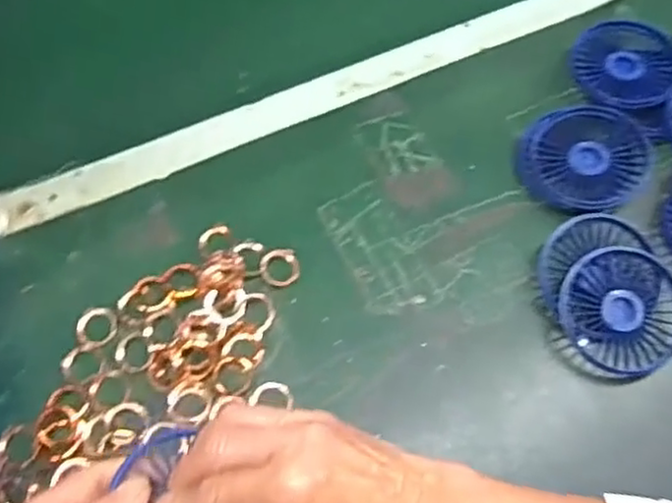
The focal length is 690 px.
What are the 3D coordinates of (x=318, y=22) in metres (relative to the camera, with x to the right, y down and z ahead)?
(-0.021, -0.281, 0.847)

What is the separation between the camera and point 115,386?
48.4 centimetres

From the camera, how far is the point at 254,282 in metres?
0.508

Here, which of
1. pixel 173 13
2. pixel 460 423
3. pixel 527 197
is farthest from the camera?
pixel 173 13

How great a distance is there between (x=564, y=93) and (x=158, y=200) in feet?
1.109

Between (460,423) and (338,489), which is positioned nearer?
(338,489)

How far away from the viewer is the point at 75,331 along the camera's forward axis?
501mm

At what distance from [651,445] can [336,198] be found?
0.937 ft

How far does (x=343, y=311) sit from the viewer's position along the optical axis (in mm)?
503

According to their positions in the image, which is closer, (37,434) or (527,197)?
(37,434)

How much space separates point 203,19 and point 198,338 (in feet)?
1.502

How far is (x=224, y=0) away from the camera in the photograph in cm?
82.2

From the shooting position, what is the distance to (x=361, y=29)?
0.843 m

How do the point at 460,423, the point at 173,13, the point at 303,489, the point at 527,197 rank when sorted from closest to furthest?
the point at 303,489 < the point at 460,423 < the point at 527,197 < the point at 173,13

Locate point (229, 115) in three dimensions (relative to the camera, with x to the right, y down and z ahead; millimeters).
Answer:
(-88, -114, 582)

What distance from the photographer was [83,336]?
50.0 centimetres

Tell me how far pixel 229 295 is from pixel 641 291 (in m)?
0.291

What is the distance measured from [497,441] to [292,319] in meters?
0.166

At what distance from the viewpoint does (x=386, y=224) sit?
0.529 m

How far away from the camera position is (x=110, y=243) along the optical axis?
1.756 ft

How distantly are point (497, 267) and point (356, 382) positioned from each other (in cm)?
13.5

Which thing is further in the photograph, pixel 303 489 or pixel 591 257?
pixel 591 257

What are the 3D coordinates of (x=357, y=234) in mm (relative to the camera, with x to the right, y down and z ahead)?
(17, -13, 526)
